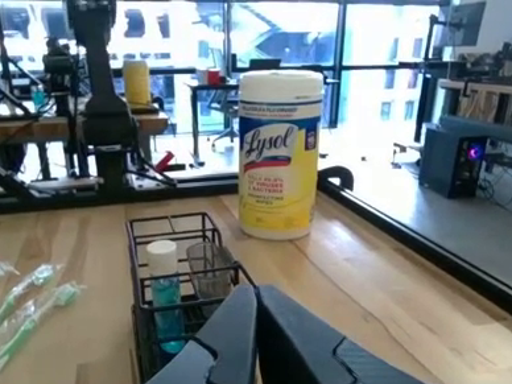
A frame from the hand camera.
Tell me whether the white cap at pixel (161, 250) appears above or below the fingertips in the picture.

above

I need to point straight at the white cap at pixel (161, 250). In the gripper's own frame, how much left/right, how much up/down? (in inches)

left 2.2in, then down 2.8in

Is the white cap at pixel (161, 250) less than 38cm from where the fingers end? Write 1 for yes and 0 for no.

1

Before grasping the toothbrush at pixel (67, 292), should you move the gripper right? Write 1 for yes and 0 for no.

0

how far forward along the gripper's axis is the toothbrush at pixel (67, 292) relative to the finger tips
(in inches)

12.1in

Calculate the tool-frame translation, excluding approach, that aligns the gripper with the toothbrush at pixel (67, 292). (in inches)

left 6.9in, then down 6.4in

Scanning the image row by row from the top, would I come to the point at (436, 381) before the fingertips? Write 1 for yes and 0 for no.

0

